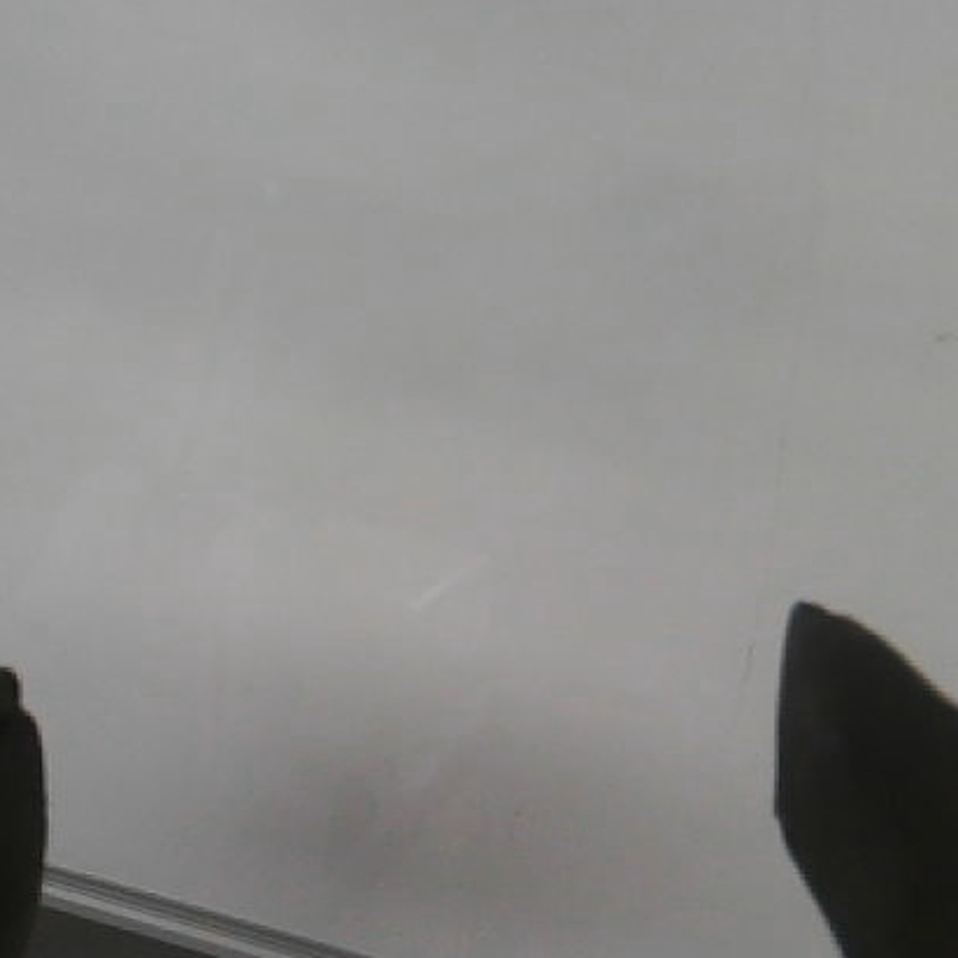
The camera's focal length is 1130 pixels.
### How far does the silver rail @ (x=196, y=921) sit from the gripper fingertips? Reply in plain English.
Something like 12.1 inches.

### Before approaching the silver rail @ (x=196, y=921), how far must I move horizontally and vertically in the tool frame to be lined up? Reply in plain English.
It's 2.7 inches left and 8.6 inches down in the gripper's frame.

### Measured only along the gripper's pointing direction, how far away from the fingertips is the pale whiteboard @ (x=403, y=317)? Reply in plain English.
About 7.7 inches.

